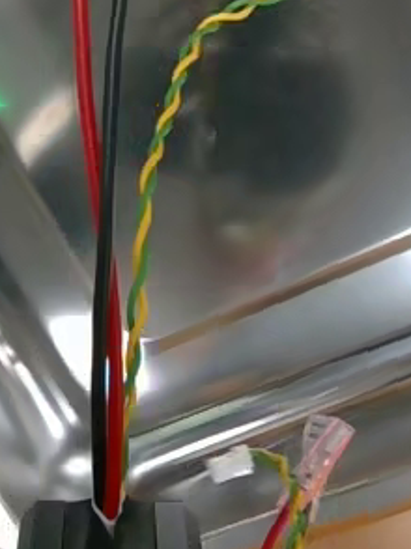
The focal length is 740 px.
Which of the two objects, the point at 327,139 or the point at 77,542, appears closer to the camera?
the point at 77,542

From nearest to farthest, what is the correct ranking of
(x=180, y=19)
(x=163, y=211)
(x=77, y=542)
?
(x=77, y=542) < (x=180, y=19) < (x=163, y=211)

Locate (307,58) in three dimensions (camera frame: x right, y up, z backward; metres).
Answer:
(0.026, 0.055, -0.185)

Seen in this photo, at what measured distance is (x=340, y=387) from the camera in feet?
0.72

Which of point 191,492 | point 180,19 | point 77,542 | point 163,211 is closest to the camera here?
point 77,542

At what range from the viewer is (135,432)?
0.23m

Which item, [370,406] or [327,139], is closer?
[327,139]

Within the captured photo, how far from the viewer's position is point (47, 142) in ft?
0.64

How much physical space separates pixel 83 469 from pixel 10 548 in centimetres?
3.0

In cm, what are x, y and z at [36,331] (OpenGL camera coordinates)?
(-5.0, -1.7, -22.0)

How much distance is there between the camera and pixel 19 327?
0.719 ft

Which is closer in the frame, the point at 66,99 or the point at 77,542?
the point at 77,542

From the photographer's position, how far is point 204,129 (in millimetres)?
194

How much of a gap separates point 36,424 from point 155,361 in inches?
1.67

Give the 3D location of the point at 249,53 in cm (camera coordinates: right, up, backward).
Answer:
(1.1, 5.6, -18.5)

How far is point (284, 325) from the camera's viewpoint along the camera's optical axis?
21.7 cm

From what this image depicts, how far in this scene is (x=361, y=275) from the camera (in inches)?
8.26

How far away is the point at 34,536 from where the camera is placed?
105 millimetres

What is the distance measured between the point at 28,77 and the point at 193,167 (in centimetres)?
5.0

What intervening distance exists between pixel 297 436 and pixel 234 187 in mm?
74

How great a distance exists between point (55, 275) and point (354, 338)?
0.284 ft

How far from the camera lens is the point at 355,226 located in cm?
20.4

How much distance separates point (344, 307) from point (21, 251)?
92mm
